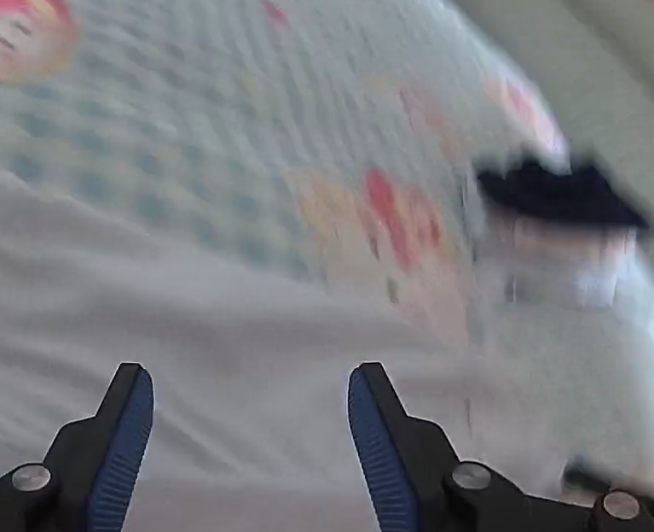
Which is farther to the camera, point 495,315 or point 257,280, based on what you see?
point 495,315

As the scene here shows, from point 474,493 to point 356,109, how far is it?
48.3 cm

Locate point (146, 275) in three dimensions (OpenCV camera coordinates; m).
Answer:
(-0.070, 0.004, 0.196)

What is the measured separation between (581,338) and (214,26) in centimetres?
47.6

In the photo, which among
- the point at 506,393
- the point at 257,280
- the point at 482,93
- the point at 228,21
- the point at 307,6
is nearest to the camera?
the point at 257,280

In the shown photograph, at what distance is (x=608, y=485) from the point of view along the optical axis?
0.284 m

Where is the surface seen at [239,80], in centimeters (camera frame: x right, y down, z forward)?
(-6.5, -14.3, 38.4)

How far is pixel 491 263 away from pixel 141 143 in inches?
15.44

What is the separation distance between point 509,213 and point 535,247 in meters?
0.046

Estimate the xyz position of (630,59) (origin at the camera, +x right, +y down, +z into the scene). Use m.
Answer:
(0.732, -0.461, 1.018)

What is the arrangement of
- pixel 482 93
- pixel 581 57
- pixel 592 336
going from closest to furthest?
pixel 592 336, pixel 482 93, pixel 581 57

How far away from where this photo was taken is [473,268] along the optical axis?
51.1 centimetres

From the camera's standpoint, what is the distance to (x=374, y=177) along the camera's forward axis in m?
0.469

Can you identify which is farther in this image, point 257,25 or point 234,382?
point 257,25

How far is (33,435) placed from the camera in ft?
0.460

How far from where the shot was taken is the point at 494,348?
42.6cm

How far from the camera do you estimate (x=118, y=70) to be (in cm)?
29.3

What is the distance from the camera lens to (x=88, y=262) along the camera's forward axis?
0.183 meters

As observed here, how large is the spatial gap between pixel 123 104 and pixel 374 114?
0.331 m

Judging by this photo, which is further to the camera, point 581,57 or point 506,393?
point 581,57

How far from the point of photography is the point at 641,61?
993mm

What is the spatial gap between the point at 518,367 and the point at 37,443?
40.0 cm

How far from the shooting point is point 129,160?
0.802ft
